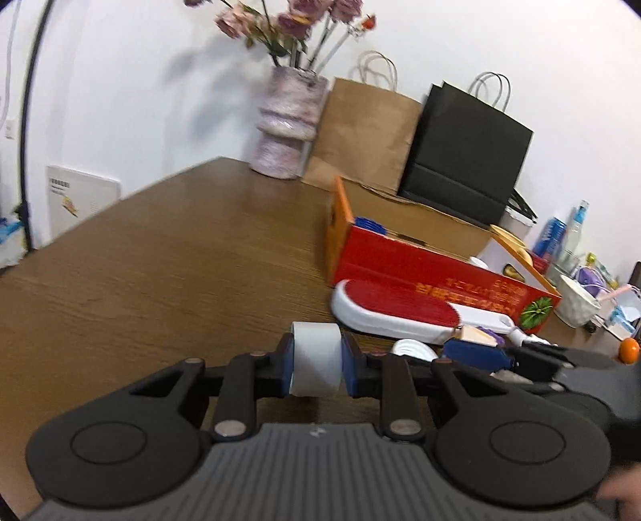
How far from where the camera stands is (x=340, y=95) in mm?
591

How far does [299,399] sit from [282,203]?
0.367 meters

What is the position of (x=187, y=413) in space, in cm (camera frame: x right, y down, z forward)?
(-3.6, 4.0, 7.0)

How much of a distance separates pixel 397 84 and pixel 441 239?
15.39 inches

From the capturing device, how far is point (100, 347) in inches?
6.16

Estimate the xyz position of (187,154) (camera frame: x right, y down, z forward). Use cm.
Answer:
(-35.6, -30.7, 71.6)

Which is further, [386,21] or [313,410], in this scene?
[386,21]

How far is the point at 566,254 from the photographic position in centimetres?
66.2

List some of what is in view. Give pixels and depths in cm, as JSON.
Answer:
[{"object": "white wall", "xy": [160, 79], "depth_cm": 61.4}, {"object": "dried pink flowers", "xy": [292, 23], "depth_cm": 39.5}]

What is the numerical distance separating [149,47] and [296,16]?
50.5 cm

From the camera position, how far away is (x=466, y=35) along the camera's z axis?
505mm

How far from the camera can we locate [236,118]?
2.192 ft

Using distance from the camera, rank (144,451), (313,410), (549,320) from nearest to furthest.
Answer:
(144,451), (313,410), (549,320)

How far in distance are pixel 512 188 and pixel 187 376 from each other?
728 millimetres

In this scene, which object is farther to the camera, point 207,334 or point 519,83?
point 519,83

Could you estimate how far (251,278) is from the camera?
0.281m

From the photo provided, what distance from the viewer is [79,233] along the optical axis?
247mm

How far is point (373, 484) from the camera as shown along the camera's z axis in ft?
0.140
